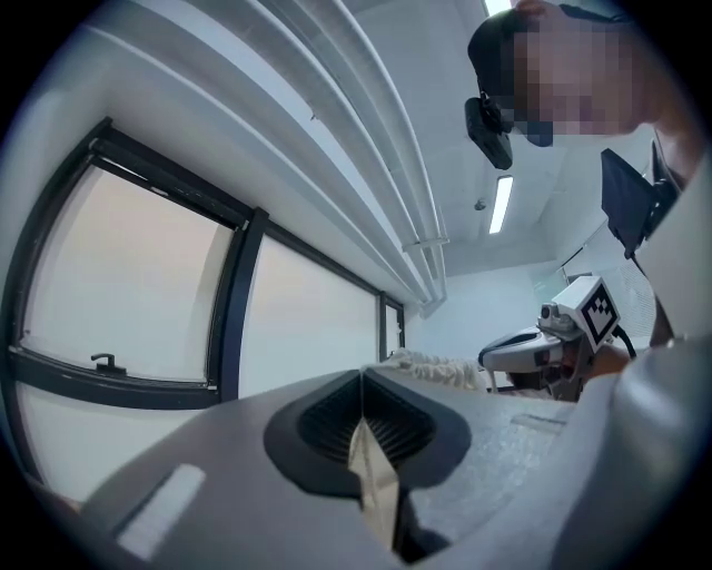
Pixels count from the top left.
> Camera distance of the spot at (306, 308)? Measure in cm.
about 108.5 cm
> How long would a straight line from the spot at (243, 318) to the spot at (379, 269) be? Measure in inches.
about 45.4 in
